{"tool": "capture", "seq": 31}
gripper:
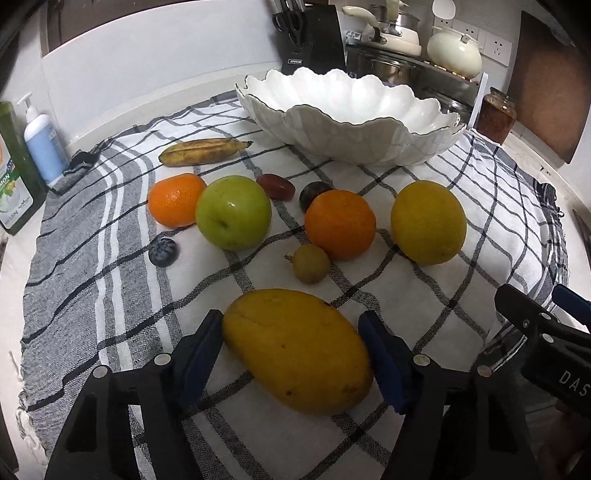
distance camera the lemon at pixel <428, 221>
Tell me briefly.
Close to 0.123 m.

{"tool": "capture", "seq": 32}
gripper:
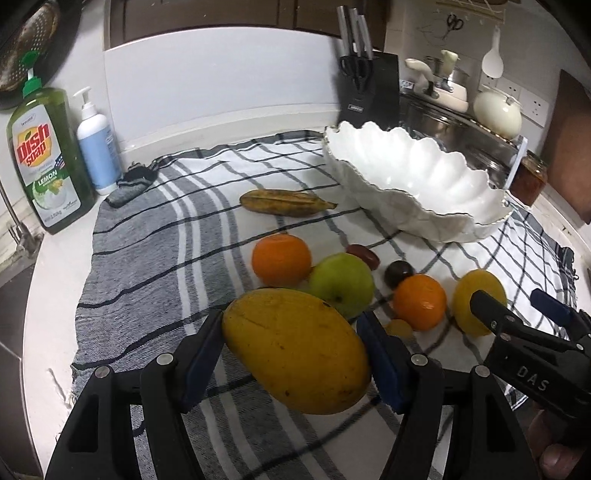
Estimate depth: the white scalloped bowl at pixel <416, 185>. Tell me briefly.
Roughly 0.348 m.

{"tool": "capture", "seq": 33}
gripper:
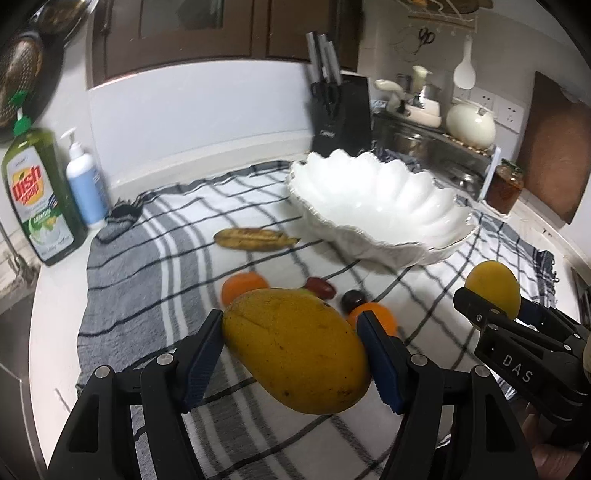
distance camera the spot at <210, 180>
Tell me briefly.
0.438 m.

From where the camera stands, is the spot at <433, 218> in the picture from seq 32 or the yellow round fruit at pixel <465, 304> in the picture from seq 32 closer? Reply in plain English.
Should be the yellow round fruit at pixel <465, 304> in the picture from seq 32.

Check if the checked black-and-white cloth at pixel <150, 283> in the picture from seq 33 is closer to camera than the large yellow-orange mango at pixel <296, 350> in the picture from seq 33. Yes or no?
No

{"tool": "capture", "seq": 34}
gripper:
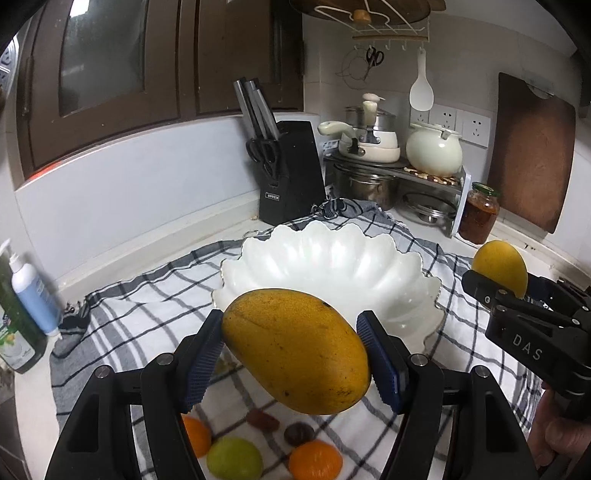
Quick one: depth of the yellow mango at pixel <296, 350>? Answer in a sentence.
The camera is 0.082 m from the yellow mango at pixel <296, 350>.

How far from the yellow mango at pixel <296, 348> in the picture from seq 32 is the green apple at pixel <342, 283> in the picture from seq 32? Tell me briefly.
Roughly 0.075 m.

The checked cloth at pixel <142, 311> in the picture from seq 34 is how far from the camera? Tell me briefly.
I'd estimate 0.299 m.

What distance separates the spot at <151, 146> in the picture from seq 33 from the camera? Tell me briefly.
Roughly 0.372 m.

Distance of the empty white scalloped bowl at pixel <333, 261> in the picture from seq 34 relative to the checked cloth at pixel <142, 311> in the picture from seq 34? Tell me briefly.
~0.322 m

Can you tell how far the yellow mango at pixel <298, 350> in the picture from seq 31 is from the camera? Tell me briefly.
About 0.082 m from the camera.

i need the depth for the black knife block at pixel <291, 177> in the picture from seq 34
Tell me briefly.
About 0.477 m.

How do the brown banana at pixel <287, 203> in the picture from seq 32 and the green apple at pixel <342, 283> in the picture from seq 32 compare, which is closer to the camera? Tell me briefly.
The green apple is the nearer one.

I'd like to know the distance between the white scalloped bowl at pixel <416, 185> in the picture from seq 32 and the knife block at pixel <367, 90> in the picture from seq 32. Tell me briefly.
Close to 0.268 m.

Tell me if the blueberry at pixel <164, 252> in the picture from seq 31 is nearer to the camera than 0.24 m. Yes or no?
Yes

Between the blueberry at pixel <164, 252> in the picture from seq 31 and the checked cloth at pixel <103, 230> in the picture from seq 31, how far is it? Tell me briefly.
It's about 0.095 m.

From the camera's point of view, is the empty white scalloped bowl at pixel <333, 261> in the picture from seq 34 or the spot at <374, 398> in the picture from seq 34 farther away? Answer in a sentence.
The empty white scalloped bowl at pixel <333, 261> in the picture from seq 34 is the farther one.

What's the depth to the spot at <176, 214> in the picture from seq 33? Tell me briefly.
Somewhere near 0.348 m.

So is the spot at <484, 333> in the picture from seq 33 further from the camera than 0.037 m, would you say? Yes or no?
Yes

